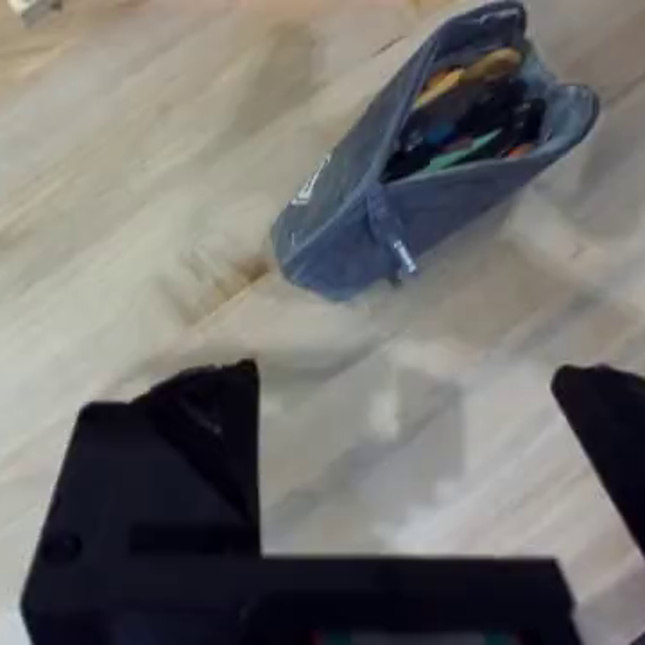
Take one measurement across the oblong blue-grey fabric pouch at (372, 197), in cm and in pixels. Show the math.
True size ≈ 23.7 cm
Edge pixels: (283, 272), (539, 60)
Size in pixels = √((539 − 283)² + (272 − 60)²) = 332 px
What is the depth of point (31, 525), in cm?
45.6
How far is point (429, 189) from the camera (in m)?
0.403
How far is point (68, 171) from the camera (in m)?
0.485
